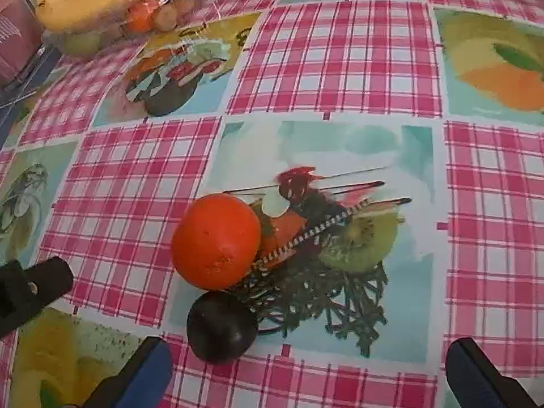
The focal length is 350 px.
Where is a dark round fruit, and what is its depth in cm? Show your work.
Pixel: (221, 328)
Endpoints: (191, 307), (246, 350)
Span in the image = √((246 - 191)² + (350 - 307)²) = 70 px
Physical span ≈ 2.6 cm
Depth = focal length × physical span / span in the image = 350 × 2.6 / 70 = 13.0 cm
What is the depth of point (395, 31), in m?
0.192
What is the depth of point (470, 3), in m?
0.199
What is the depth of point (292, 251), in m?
0.151
